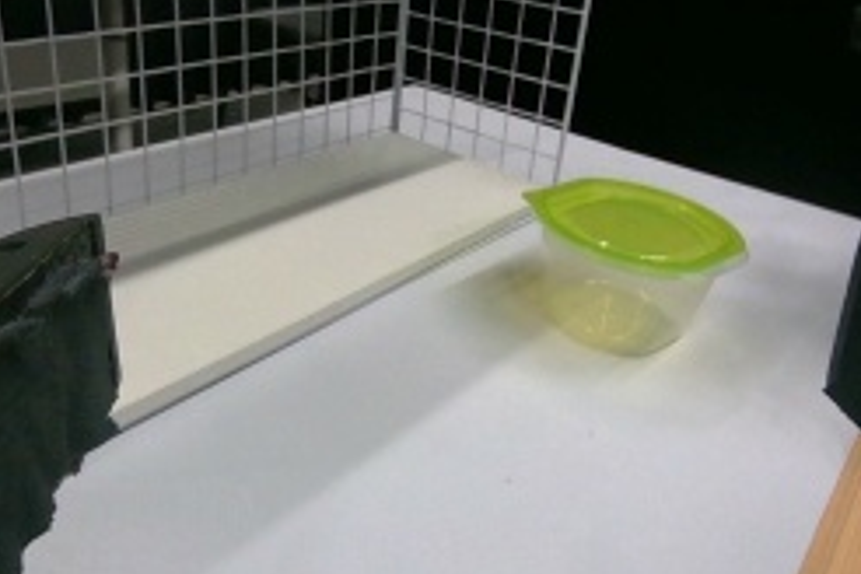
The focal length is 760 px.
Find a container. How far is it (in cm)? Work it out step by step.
Position in the image: (642, 250)
Edges: (543, 278), (743, 246)
Apparent span = √((743 - 543)² + (278 - 246)²) = 203 px
Actual span ≈ 9.9 cm
Depth = focal length · actual span / apparent span = 760 · 9.9 / 203 = 37.1 cm
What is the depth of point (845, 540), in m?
0.312
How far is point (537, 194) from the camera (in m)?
0.413
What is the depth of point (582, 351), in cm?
39.2
